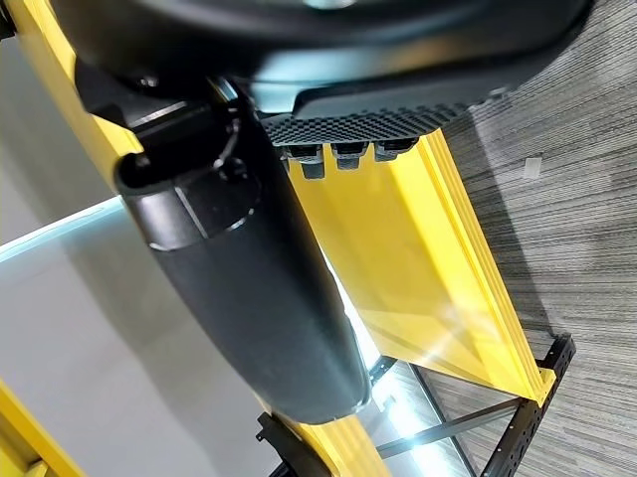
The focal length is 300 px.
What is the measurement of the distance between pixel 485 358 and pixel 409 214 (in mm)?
365

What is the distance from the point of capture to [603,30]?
0.448 meters

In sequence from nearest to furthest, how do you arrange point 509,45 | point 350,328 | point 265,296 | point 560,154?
point 509,45 → point 265,296 → point 350,328 → point 560,154

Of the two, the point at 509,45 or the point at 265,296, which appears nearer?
the point at 509,45

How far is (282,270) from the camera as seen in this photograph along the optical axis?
0.222 ft

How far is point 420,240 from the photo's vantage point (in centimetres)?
64.4

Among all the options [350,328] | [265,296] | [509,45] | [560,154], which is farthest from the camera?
[560,154]

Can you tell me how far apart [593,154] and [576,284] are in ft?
0.935

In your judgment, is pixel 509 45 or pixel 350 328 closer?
pixel 509 45

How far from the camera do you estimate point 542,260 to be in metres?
0.682

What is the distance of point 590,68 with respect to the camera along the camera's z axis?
0.480 meters

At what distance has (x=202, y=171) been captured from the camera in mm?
54

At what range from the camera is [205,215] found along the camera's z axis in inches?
2.25

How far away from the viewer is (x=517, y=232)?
0.693 m

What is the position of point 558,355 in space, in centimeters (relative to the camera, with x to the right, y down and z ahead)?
(54.3, 24.8, 68.0)

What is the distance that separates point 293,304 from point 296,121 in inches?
1.70

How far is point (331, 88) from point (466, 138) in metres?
0.737

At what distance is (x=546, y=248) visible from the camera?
66.3 centimetres

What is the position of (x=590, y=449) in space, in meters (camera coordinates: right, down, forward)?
(0.762, 0.574, 0.826)

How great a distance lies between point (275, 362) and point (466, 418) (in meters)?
0.765

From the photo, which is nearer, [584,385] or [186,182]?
[186,182]

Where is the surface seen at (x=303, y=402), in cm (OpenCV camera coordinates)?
(-0.5, 4.7, 9.0)

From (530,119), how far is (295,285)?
2.283ft
